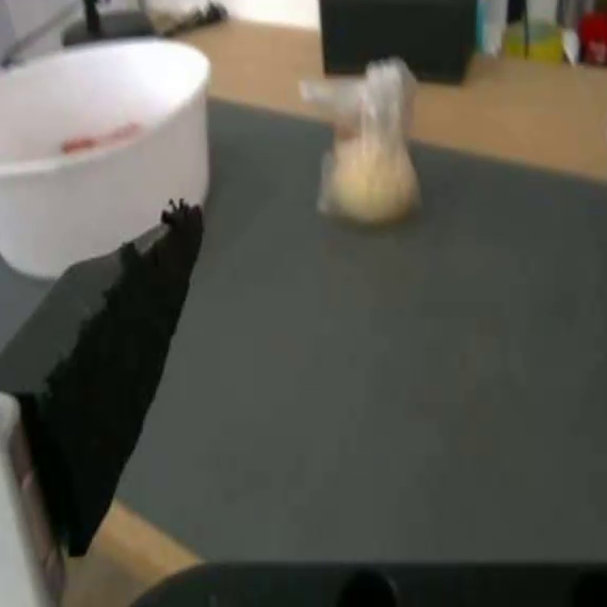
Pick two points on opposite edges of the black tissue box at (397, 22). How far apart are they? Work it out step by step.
Actual size ≈ 20.1 cm
Endpoints: (320, 19), (475, 26)
Size in pixels = √((475 - 320)² + (26 - 19)²) = 155 px
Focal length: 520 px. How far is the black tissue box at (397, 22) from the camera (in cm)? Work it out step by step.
Distance = focal length × actual size / size in pixels = 520 × 20.1 / 155 = 67.4 cm
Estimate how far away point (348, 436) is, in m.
0.31
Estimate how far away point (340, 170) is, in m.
0.45
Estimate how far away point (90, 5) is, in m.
0.85
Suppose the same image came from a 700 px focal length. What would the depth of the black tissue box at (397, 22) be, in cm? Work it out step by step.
Distance = focal length × actual size / size in pixels = 700 × 20.1 / 155 = 90.8 cm
